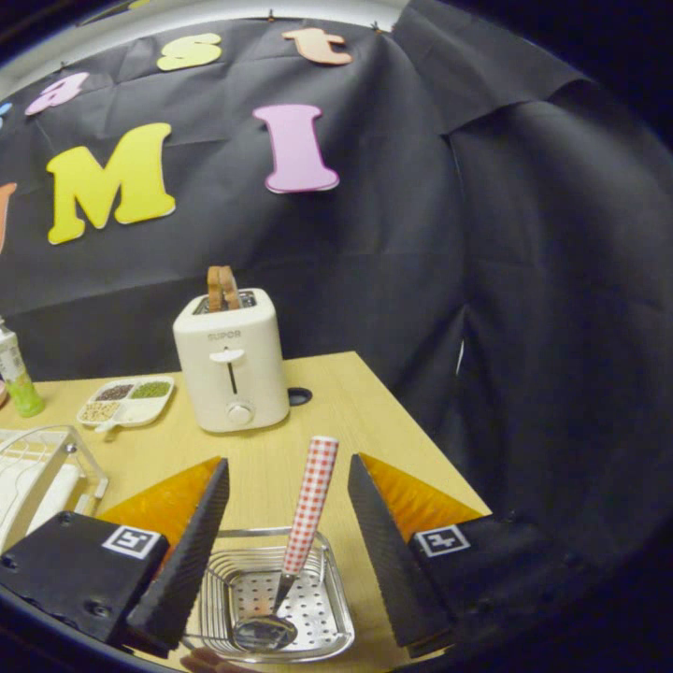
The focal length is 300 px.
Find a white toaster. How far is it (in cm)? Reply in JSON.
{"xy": [228, 339], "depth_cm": 33.3}
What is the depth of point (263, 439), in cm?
37.8
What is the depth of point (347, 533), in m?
0.21
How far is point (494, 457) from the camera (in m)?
0.61
